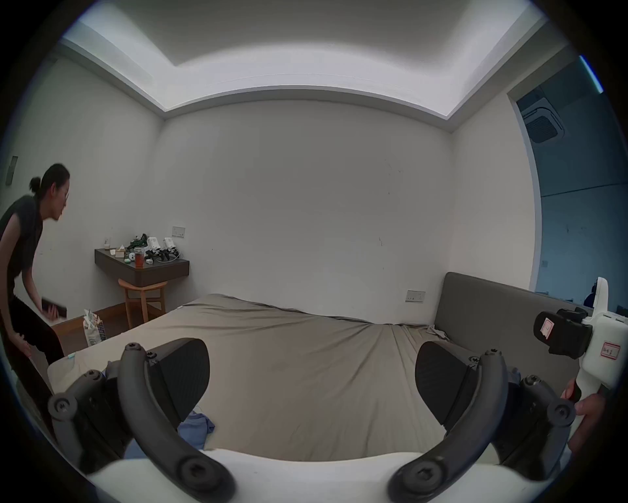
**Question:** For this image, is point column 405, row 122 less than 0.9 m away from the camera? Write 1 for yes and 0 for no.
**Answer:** 0

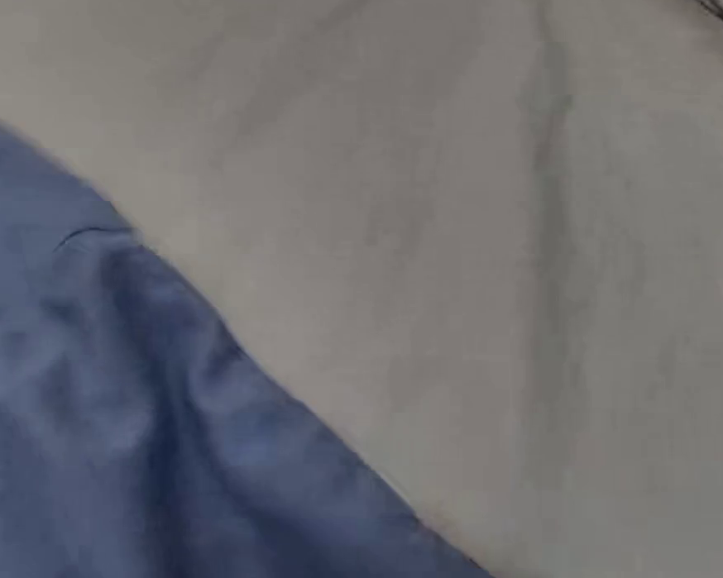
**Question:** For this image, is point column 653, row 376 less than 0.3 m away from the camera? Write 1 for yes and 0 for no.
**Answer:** 1

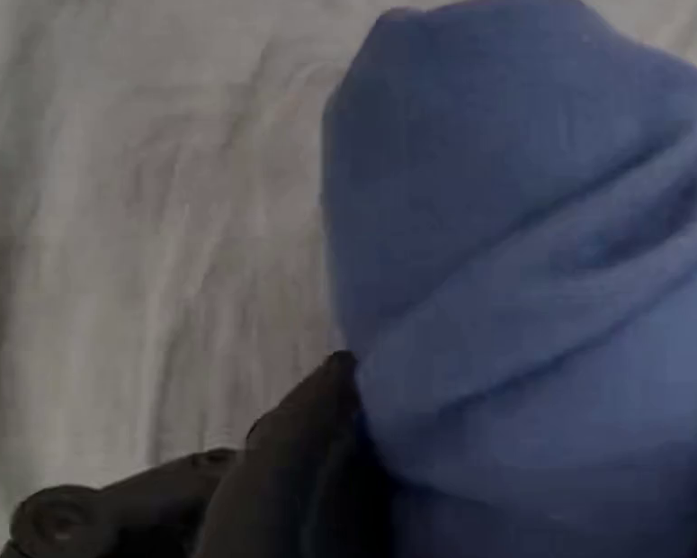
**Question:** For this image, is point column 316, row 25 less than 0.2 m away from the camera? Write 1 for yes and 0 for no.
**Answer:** 1

